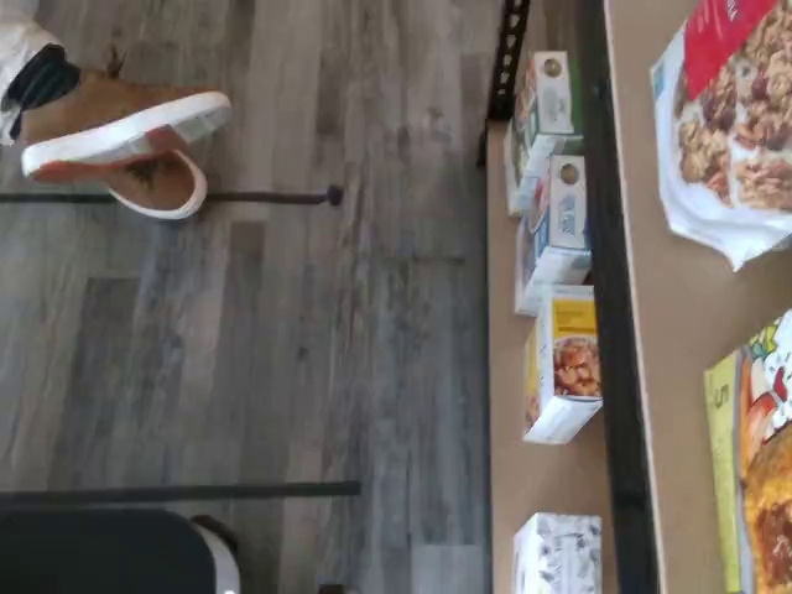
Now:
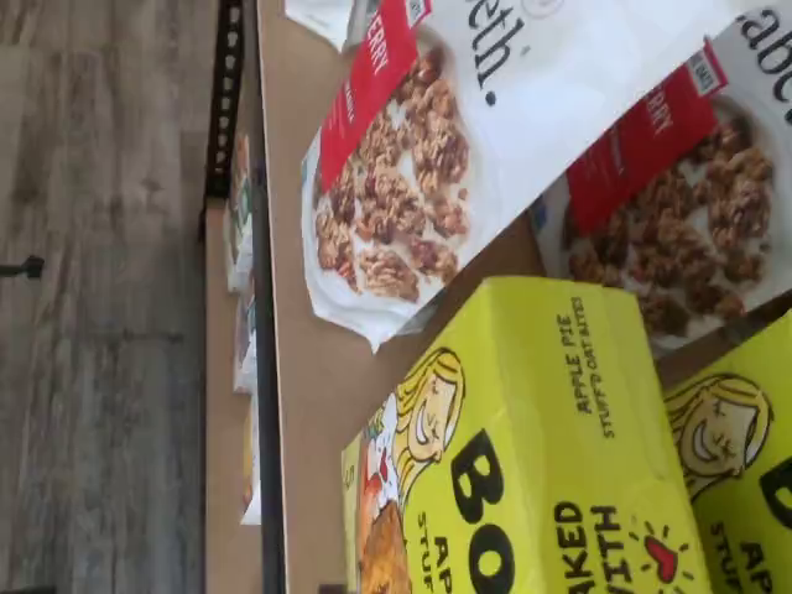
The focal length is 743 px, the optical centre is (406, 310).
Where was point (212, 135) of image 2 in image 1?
[499, 56]
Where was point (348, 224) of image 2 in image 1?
[725, 132]
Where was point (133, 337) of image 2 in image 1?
[420, 260]
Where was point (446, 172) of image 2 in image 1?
out of view
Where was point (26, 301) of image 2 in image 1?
[330, 226]
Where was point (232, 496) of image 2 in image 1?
[514, 413]
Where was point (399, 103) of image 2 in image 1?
out of view
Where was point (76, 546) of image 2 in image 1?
[376, 446]
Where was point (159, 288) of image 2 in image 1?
[442, 214]
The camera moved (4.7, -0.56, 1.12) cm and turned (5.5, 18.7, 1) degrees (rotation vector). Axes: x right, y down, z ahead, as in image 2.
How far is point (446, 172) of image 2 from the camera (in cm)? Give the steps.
Match in image 1: out of view, so can't triangulate
Estimated depth ~ 26.8 cm
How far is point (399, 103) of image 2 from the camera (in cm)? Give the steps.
Match in image 1: out of view, so can't triangulate
Estimated depth ~ 28.4 cm
